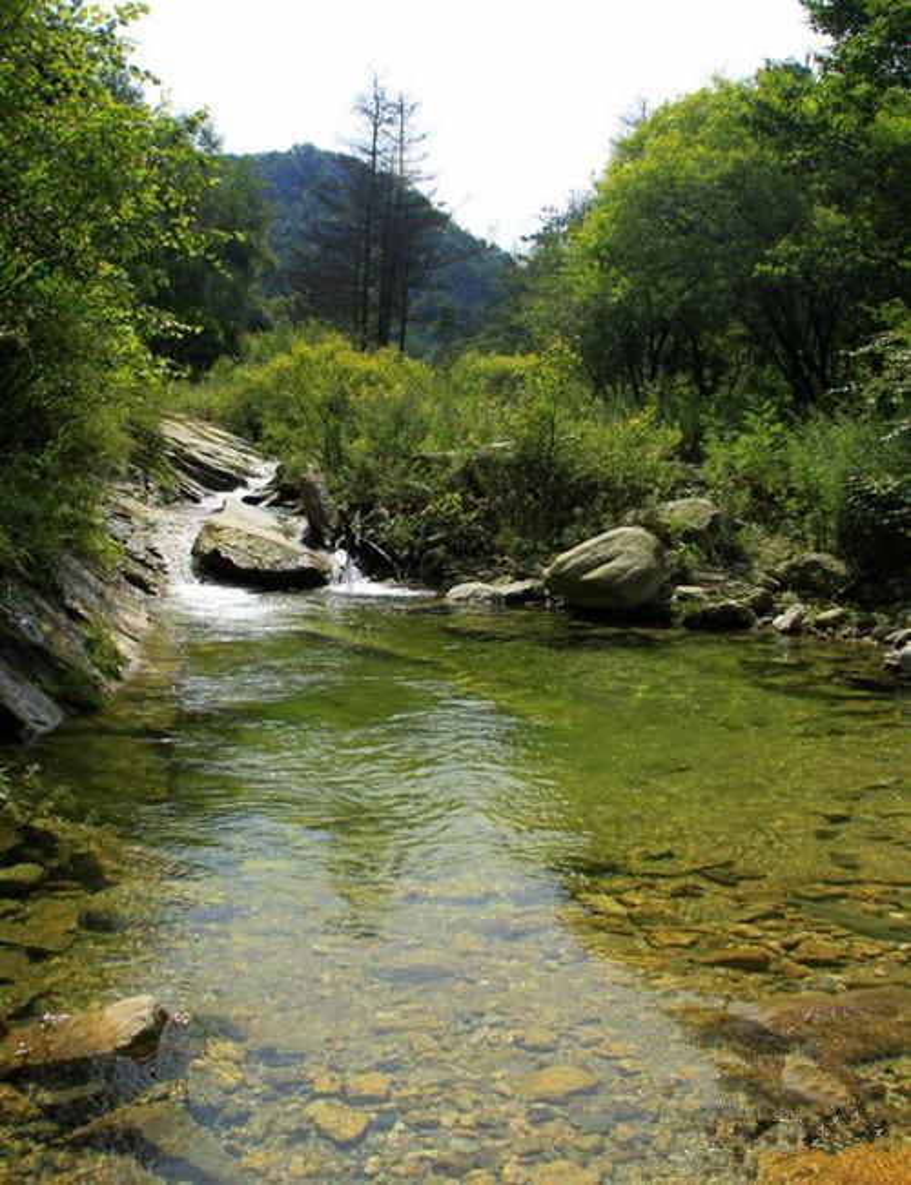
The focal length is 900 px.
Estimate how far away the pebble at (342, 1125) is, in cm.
281.2
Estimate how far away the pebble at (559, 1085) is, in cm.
302.1
